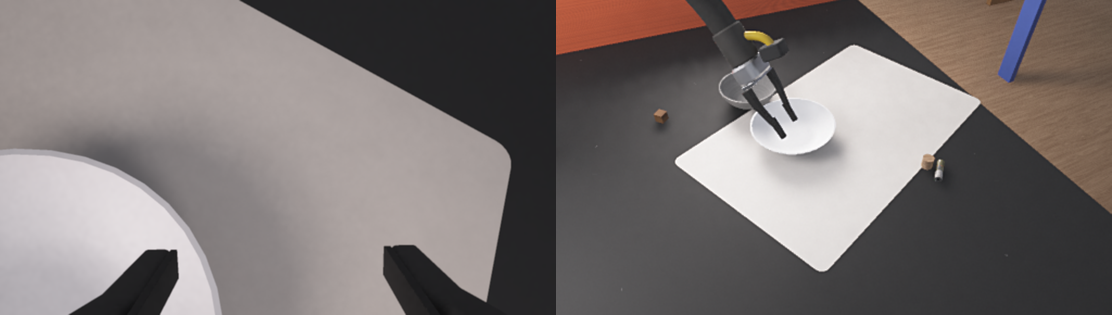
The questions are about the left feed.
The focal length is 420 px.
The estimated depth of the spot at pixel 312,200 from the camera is 0.259m.
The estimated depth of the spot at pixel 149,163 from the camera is 0.245m.
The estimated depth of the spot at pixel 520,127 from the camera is 0.332m.
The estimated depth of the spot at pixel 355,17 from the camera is 0.341m.
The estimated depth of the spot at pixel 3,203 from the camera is 0.201m.
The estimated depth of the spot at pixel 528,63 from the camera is 0.369m.
